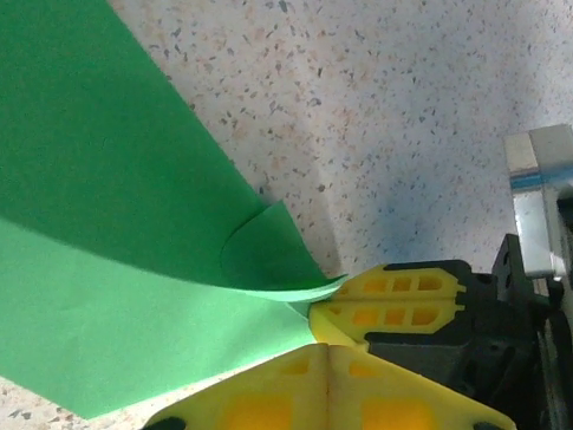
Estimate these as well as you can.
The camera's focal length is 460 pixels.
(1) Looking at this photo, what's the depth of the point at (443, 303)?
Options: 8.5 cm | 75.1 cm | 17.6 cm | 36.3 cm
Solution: 17.6 cm
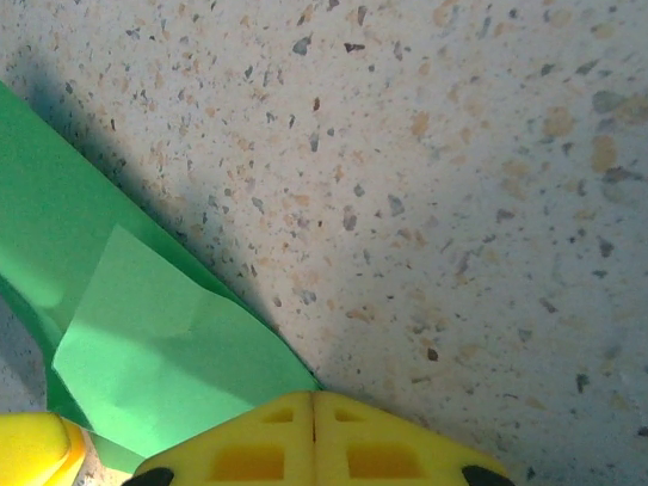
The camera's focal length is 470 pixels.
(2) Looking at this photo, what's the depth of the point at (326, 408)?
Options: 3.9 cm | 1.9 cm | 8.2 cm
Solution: 8.2 cm
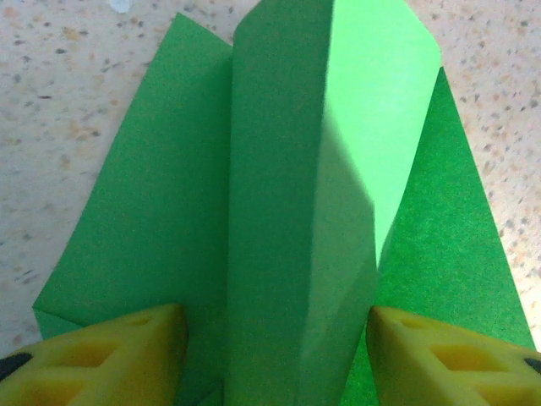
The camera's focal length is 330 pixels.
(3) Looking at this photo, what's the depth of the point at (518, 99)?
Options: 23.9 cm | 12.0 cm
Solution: 12.0 cm
